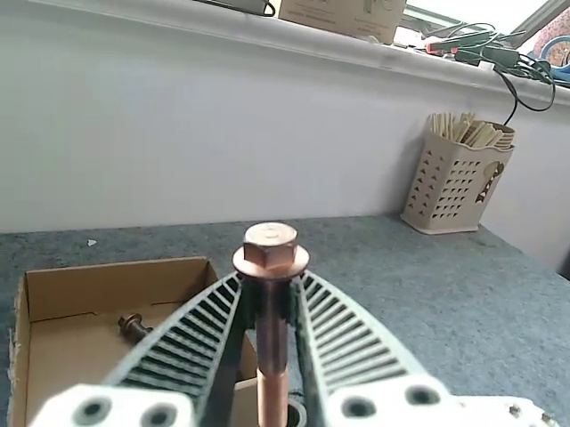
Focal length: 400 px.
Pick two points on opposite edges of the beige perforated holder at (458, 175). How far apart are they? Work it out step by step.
Actual span ≈ 13.3 cm
Opposite edges: (416, 174), (490, 196)
Span in the image = √((490 − 416)² + (196 − 174)²) = 77 px
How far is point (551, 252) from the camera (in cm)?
102.5
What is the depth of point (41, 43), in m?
0.371
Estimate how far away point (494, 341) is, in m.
0.452
